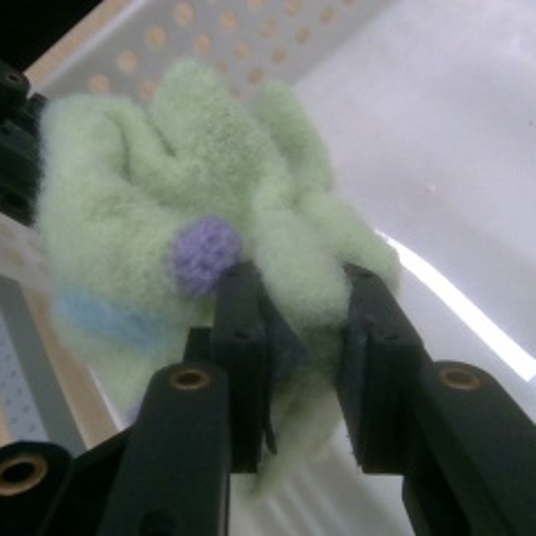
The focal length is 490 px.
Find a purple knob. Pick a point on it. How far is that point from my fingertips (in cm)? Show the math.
Where the fingertips would meet: at (287, 296), depth ≈ 11.2 cm
Purple knob: at (204, 253), depth ≈ 9.4 cm
Ahead = object depth − fingertip depth = 9.4 − 11.2 = -1.8 cm
Right of the fingertips ≈ -1.8 cm
Down from the fingertips ≈ -0.9 cm
Distance = √(ahead² + right² + down²) = √((-1.8)² + (-1.8)² + (-0.9)²) = 2.7 cm
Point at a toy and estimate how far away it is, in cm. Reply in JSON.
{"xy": [157, 190], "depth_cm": 10.8}
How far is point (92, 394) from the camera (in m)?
0.221
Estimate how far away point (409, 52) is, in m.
0.235
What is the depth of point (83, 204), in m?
0.097
